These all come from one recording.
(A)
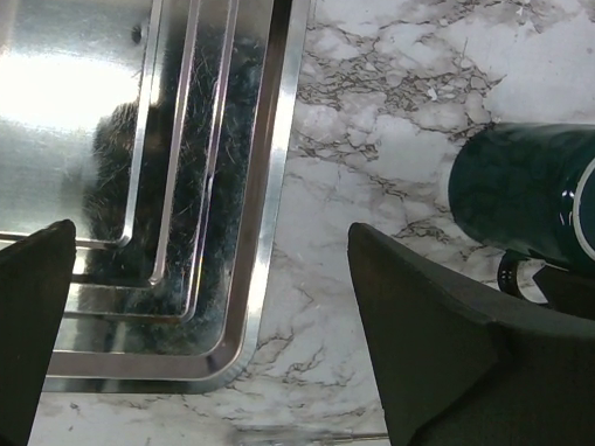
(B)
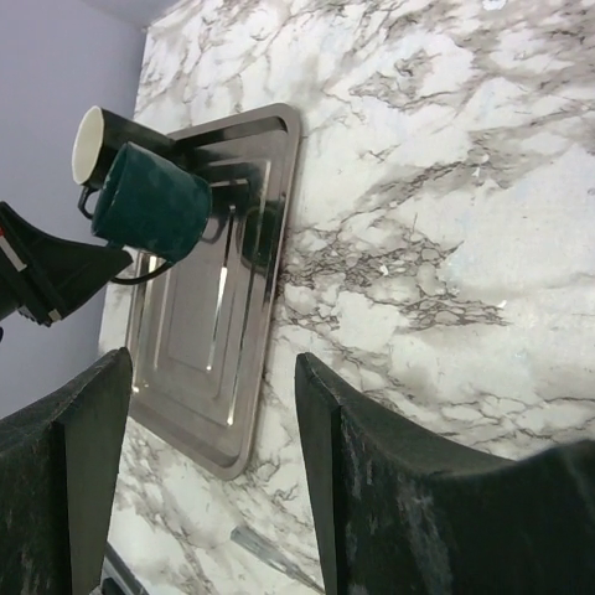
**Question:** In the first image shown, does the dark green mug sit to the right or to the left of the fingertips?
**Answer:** Right.

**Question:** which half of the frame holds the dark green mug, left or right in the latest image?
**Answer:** Left.

